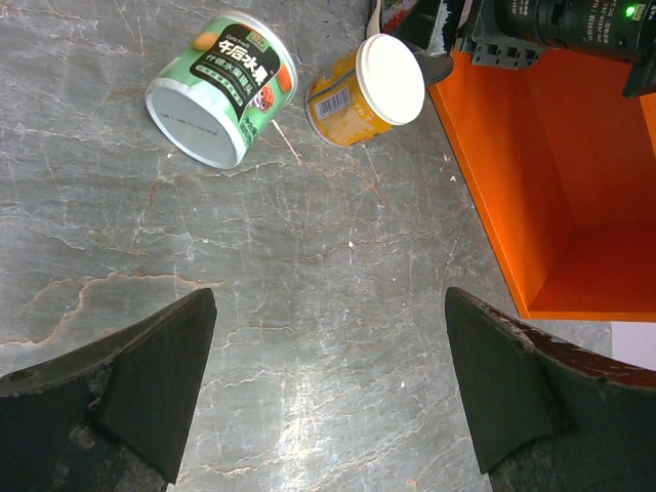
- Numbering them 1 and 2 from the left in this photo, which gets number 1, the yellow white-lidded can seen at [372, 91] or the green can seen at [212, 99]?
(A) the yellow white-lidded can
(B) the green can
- B
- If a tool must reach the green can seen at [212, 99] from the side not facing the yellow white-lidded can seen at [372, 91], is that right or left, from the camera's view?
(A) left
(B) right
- A
